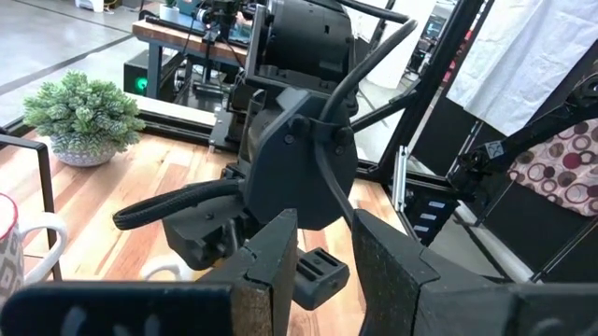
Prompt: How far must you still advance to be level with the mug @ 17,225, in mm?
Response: 93 mm.

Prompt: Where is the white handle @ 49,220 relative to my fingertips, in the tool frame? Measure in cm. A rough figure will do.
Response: Left 21 cm, then down 6 cm, then forward 11 cm.

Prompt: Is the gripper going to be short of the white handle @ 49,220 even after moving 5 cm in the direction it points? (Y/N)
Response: Y.

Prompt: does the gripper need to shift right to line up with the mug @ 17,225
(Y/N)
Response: N.

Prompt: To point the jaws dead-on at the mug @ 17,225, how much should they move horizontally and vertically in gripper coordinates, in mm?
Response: Left 216 mm, then down 56 mm.

